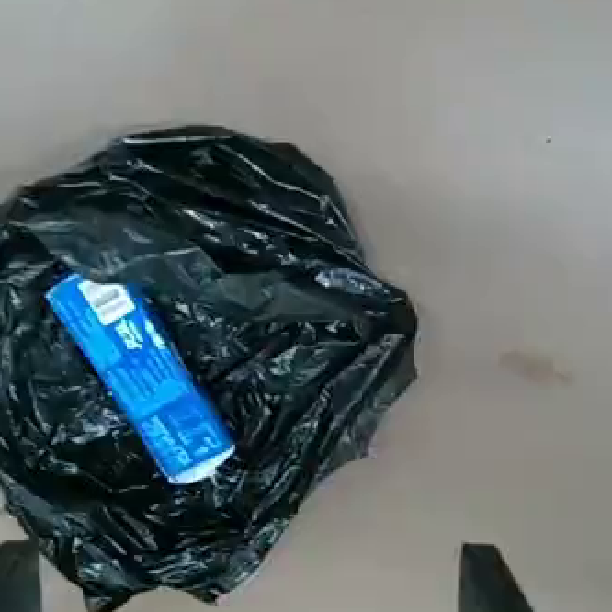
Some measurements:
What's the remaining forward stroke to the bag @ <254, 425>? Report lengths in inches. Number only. 17.2
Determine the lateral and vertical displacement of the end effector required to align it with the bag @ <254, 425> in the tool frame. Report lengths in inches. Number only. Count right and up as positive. -1.2, -3.6
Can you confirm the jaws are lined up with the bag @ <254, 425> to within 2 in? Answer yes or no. no
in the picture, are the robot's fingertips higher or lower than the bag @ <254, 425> lower
